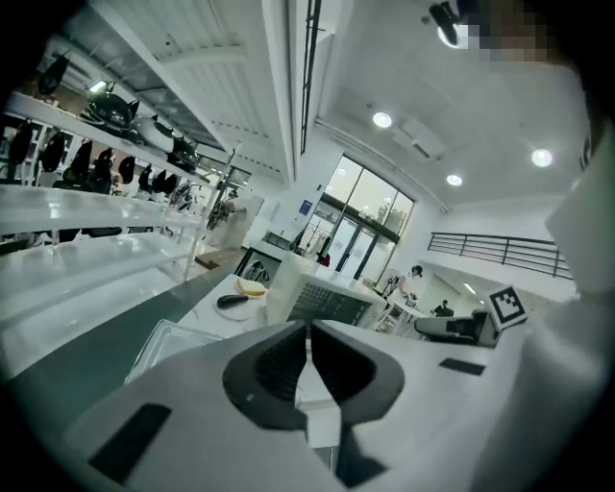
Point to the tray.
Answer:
[168, 341]

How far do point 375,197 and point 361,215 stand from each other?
851 mm

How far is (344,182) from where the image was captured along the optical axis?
14.754 feet

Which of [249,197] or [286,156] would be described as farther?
[249,197]

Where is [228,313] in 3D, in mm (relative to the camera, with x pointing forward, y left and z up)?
(458, 275, -227)

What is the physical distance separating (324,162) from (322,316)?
475.3 centimetres

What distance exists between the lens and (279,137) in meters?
2.015

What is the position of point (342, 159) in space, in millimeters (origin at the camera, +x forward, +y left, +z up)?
(4370, -1241, 3035)

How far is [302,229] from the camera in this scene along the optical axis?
447.2cm

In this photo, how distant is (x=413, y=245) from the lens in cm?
434.3

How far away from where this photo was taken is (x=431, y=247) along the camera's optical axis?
412.8cm

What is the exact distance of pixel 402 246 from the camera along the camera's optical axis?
4.393 meters

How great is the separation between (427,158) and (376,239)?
295.2cm

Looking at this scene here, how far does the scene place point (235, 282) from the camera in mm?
690

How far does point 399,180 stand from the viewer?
421.4cm

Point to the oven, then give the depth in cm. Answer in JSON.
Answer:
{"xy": [322, 300], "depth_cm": 74.9}

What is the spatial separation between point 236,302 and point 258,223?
3.957 meters

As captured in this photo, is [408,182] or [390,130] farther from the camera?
[408,182]

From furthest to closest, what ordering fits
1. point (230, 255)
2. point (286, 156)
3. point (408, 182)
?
point (408, 182)
point (230, 255)
point (286, 156)
